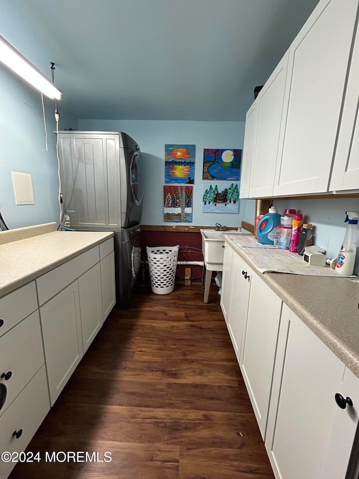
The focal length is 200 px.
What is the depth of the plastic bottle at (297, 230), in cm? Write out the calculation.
Edges: (298, 213), (294, 252)
True span: about 27.1 cm
Span in pixels = sqrt((298 - 294)^2 + (252 - 213)^2) = 39 px
Distance = focal length * true span / span in pixels = 200 * 27.1 / 39 = 139.0 cm
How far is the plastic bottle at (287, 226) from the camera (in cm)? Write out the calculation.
Edges: (289, 209), (281, 248)
True span: about 29.7 cm
Span in pixels = sqrt((289 - 281)^2 + (248 - 209)^2) = 40 px
Distance = focal length * true span / span in pixels = 200 * 29.7 / 40 = 148.5 cm
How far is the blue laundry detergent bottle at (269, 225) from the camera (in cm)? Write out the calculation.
Edges: (274, 206), (262, 244)
True span: about 32.3 cm
Span in pixels = sqrt((274 - 262)^2 + (244 - 206)^2) = 40 px
Distance = focal length * true span / span in pixels = 200 * 32.3 / 40 = 161.5 cm
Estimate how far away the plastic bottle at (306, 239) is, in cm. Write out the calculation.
Edges: (307, 223), (302, 255)
True span: about 21.3 cm
Span in pixels = sqrt((307 - 302)^2 + (255 - 223)^2) = 32 px
Distance = focal length * true span / span in pixels = 200 * 21.3 / 32 = 133.1 cm
